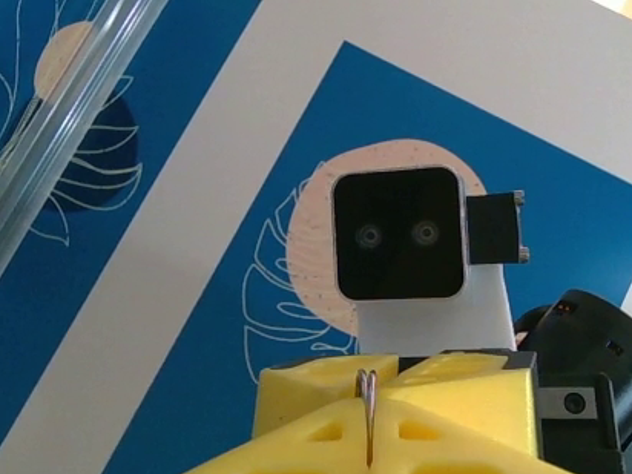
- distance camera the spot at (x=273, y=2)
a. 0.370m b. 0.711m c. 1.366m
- b
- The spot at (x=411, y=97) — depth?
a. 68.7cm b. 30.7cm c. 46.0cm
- a
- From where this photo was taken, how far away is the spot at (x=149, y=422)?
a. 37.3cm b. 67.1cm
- b
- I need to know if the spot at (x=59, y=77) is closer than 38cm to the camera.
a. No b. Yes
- a
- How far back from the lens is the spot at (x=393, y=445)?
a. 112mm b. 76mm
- b
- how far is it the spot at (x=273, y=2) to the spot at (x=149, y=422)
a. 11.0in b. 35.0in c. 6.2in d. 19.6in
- d
